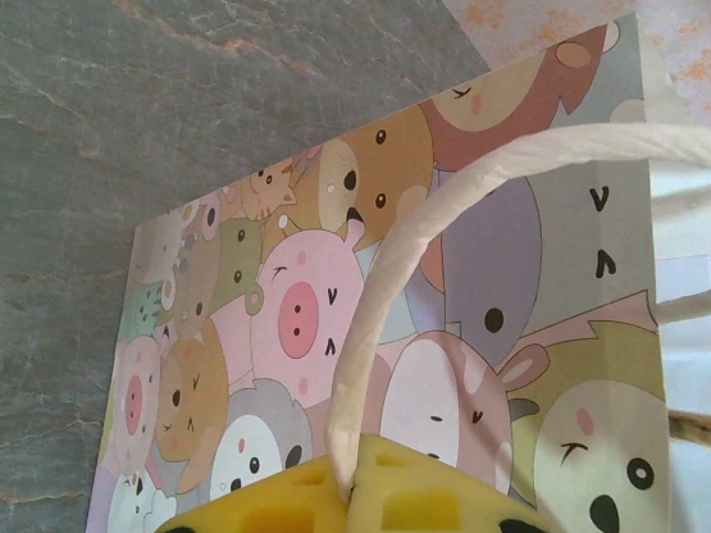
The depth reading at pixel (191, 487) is 0.19 meters.
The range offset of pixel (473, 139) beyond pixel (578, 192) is 0.02 meters.
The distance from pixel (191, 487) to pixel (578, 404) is 0.15 meters.
